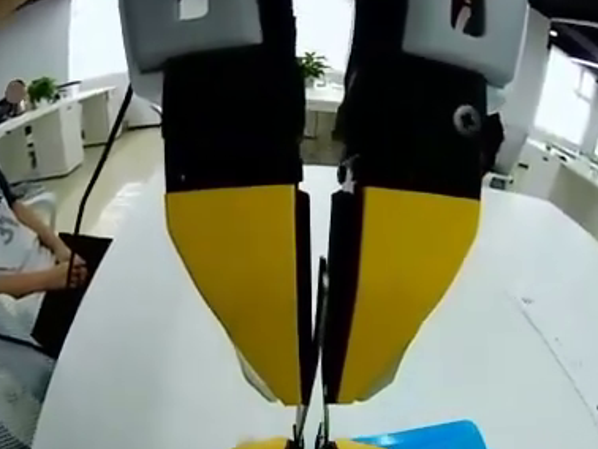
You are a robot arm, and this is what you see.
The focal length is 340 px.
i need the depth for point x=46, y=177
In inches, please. 107.6 in.
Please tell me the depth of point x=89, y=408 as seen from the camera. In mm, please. 213 mm.
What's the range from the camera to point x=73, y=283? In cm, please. 67.7 cm.
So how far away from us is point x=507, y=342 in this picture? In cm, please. 32.6 cm.
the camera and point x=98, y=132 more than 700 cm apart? No.
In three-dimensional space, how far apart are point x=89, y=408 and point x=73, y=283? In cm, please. 59.4 cm.
